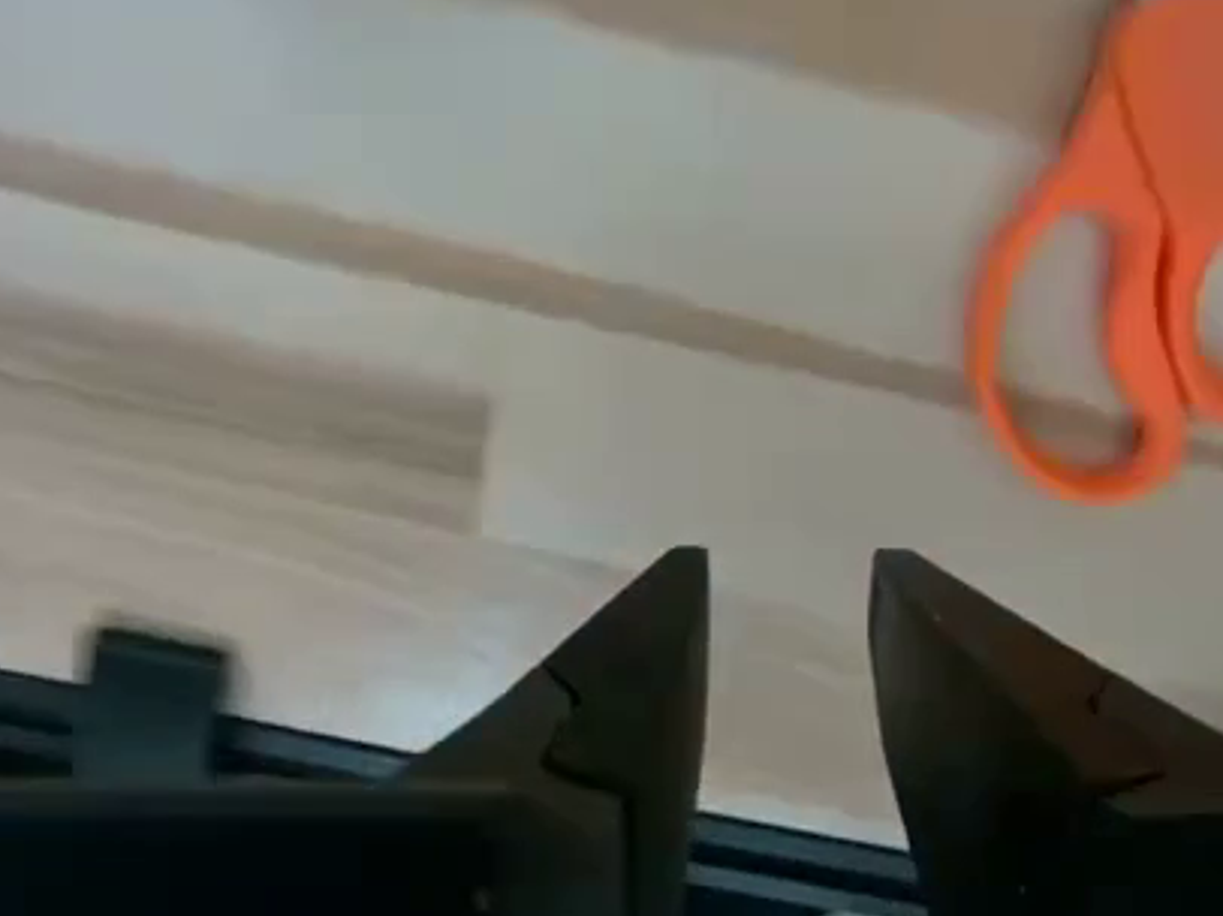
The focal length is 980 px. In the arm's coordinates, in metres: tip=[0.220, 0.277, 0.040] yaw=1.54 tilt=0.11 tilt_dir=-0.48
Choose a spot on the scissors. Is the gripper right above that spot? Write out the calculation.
Scissors: at (1170, 173)
Going straight down, the gripper lands at: (779, 384)
Error right in the picture ≈ 0.054 m
Error up in the picture ≈ 0.035 m
Picture right, in the arm's axes = (cos(yaw), sin(yaw)) = (cos(1.54), sin(1.54)) = (0.031, 1.000)
Picture up, in the arm's axes = (-sin(yaw), cos(yaw)) = (-1.000, 0.031)
Move = error right * picture right + error up * picture up = 0.054 * (0.031, 1.000) + 0.035 * (-1.000, 0.031) = (-0.033, 0.055) m
Goal = tip + move = (0.220, 0.277) + (-0.033, 0.055) = (0.187, 0.332) m
Length of the move = sqrt((-0.033)^2 + 0.055^2) = 0.064 m
Lined up (within 0.02 m)? 0.064 >= 0.02, so no
